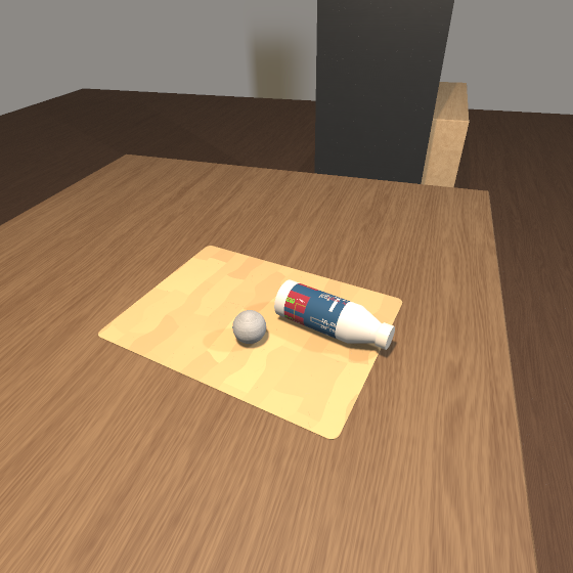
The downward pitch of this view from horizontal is 37°.
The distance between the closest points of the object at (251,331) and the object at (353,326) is 2.3 cm.
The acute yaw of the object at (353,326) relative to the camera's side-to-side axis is 33°.
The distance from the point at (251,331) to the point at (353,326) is 12.4 cm.
